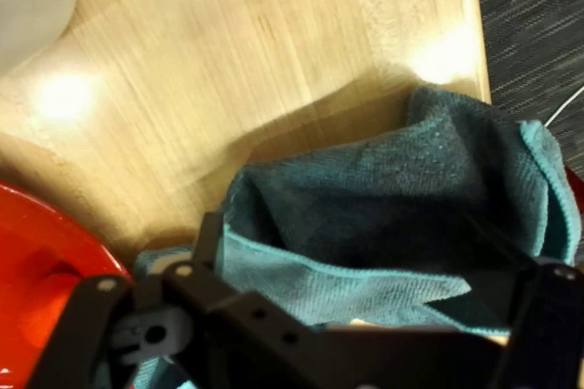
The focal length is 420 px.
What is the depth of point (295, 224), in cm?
22.0
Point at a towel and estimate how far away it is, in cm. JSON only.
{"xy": [350, 241], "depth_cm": 23.1}
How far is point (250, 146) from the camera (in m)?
0.231
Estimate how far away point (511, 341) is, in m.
0.082
